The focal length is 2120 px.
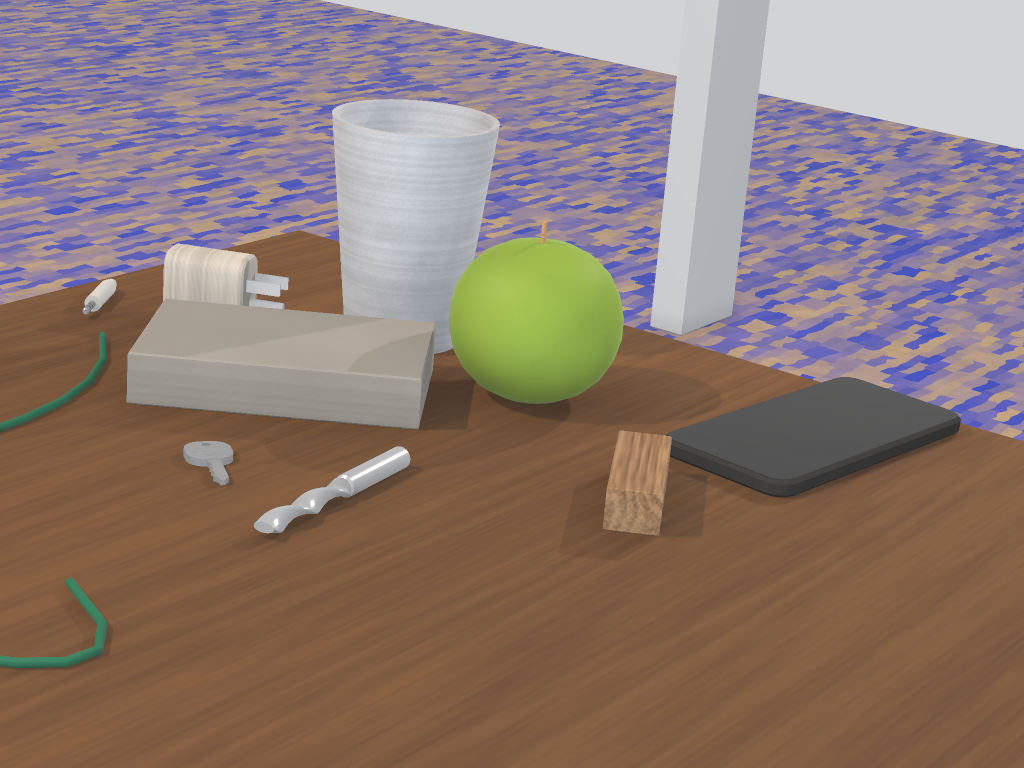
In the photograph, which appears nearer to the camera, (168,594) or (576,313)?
(168,594)

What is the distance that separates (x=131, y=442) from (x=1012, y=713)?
39.5 centimetres

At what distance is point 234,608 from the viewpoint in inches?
30.60

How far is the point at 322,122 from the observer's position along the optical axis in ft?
16.944

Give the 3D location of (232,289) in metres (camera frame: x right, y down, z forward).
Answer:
(-0.141, -0.048, 1.069)

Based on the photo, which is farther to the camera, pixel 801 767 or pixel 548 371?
pixel 548 371

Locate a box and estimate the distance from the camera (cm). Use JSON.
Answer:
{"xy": [283, 364], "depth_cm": 96.0}

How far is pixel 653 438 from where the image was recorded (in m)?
0.925

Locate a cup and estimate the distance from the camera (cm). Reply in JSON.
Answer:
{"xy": [409, 205], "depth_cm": 102.8}

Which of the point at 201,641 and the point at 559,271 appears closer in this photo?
the point at 201,641

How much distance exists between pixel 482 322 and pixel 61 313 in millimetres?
241

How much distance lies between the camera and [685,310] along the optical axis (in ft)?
12.357

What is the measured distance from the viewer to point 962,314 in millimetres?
4054

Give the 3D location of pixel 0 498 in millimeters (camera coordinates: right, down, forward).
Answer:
(-206, 46, 855)

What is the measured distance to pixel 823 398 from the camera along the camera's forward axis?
1.027 meters

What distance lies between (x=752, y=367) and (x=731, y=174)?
8.930ft

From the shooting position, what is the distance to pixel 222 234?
416.3 centimetres

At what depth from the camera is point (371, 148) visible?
1.021 meters

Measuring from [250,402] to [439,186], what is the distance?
14.8cm
